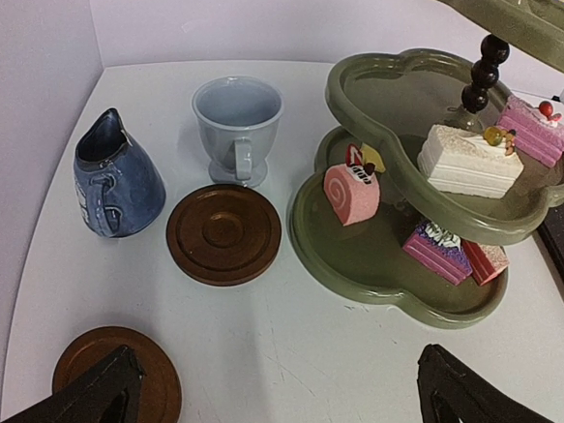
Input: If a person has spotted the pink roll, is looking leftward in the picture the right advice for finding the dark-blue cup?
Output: yes
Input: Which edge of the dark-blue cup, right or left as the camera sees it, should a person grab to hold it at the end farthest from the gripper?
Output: left
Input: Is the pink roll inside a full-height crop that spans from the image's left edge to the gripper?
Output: no
